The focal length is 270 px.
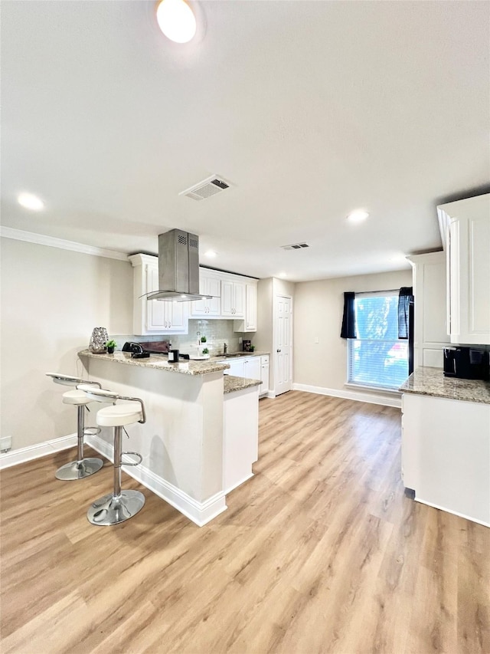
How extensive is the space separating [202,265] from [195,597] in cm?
416

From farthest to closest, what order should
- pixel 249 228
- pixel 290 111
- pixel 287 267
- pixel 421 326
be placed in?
1. pixel 287 267
2. pixel 421 326
3. pixel 249 228
4. pixel 290 111

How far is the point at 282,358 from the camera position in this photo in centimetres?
598

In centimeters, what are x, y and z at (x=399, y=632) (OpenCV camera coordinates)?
(77, 152, 133)

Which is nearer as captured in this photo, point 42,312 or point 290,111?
point 290,111

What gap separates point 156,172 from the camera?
1.84m

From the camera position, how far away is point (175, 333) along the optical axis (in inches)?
168

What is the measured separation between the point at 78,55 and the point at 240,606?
2691 mm

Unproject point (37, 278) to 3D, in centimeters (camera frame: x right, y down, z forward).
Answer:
(-242, -56, 311)

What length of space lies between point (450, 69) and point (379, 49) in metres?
0.33

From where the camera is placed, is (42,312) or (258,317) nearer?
(42,312)

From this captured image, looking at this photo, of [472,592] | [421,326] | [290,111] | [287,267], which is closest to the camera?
[290,111]

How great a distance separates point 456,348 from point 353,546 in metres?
2.46

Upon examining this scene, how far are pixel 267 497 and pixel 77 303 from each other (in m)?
3.18

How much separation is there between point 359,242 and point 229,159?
2.26 metres

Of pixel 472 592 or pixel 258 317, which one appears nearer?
pixel 472 592

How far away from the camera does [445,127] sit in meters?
1.40

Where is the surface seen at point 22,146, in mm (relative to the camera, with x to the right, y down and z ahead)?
(-1310, -1060, 1568)

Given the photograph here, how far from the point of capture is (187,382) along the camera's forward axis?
2166 mm

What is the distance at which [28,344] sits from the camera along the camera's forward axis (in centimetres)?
305

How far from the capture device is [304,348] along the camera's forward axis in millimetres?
6242

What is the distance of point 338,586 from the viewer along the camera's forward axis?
61.7 inches

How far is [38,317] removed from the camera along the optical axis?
10.2ft
